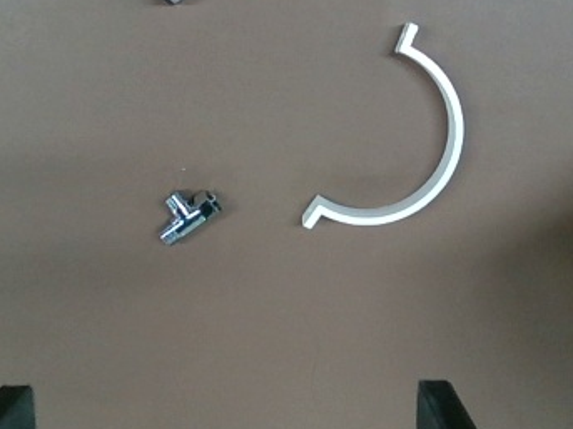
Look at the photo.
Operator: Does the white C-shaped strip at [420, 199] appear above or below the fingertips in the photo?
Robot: Above.
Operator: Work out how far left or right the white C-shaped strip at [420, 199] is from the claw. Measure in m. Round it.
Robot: 0.14 metres to the right.
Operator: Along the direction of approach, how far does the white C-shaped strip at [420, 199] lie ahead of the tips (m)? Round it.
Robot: Approximately 0.39 metres.
